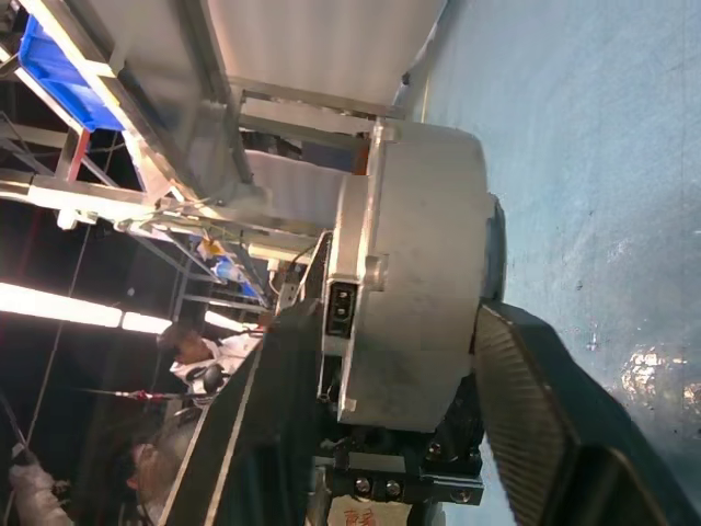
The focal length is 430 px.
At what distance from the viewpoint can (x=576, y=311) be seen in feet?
0.681

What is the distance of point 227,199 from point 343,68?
0.376m

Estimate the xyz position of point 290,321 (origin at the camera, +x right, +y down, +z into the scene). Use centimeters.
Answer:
(-1.0, 1.1, 8.2)

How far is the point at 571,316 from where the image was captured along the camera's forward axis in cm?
21.1

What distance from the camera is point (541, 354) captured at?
0.073 meters

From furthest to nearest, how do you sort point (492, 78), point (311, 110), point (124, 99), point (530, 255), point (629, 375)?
point (311, 110)
point (124, 99)
point (492, 78)
point (530, 255)
point (629, 375)

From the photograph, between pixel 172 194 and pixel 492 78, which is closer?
pixel 492 78

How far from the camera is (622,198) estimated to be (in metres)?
0.190

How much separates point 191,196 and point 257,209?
0.141 metres

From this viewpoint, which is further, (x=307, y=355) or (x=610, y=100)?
(x=610, y=100)

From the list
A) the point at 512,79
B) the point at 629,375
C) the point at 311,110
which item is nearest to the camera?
the point at 629,375

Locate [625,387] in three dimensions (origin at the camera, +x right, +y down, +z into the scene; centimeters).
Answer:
(10.9, 4.8, 16.7)

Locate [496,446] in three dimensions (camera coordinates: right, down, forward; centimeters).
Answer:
(2.8, 3.4, 8.0)

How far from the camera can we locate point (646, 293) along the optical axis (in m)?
0.166

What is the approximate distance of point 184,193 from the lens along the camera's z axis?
2.849ft

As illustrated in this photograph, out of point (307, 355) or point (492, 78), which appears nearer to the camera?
point (307, 355)

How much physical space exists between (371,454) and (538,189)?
214 millimetres

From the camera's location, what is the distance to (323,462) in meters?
0.113

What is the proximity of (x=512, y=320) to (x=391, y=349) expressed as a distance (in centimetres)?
2.5

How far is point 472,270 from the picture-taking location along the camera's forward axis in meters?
0.089

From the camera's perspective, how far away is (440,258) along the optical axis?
9.0cm

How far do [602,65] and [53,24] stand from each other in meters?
0.474

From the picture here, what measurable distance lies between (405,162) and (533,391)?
55mm
